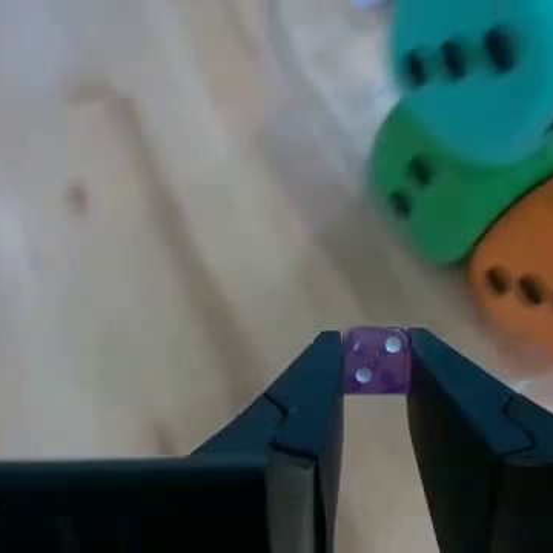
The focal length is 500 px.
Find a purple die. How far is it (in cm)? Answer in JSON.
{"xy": [378, 364], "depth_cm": 10.1}
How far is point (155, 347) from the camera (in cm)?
24.3
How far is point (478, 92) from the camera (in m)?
0.195
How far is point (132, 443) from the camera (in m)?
0.221
